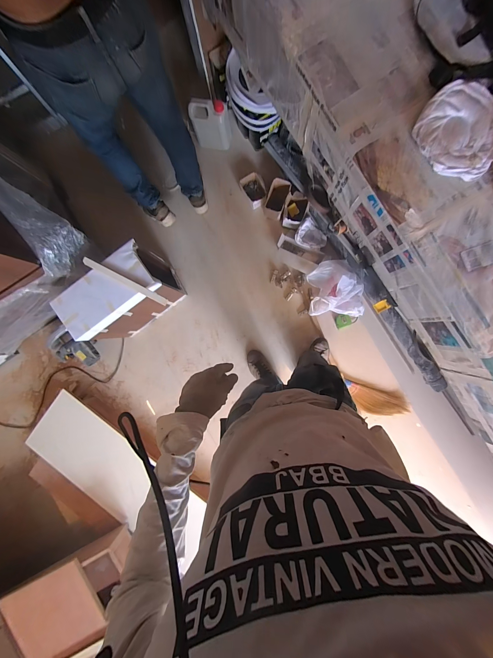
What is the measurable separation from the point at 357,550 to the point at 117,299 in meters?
1.026

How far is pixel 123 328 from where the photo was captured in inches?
54.58

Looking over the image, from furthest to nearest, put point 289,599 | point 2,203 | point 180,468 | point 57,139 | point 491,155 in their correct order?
point 57,139, point 2,203, point 491,155, point 180,468, point 289,599

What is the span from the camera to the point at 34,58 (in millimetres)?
608

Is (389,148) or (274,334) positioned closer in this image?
(389,148)

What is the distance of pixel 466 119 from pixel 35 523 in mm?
2407

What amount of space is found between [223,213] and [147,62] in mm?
724

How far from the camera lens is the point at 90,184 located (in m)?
1.513

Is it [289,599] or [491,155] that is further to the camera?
[491,155]

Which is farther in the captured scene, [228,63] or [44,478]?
[44,478]

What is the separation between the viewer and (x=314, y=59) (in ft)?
1.909

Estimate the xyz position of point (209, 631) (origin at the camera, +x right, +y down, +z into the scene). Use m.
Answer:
(-0.024, 0.198, 0.163)

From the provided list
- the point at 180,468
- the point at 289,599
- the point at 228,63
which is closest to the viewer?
the point at 289,599

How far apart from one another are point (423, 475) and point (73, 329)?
173.4 cm

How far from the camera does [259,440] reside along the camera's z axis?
14.74 inches

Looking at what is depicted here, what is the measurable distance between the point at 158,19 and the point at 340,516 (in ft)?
6.228

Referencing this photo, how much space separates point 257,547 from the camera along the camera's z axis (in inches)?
7.95

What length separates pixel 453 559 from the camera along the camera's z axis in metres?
0.177

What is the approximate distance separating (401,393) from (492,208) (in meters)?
1.024

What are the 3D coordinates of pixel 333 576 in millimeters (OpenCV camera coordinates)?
(61, 172, 174)

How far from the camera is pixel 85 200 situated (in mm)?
1527

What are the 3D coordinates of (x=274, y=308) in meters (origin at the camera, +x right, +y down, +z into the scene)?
(0.156, -0.112, 1.372)

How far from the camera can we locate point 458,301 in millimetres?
567
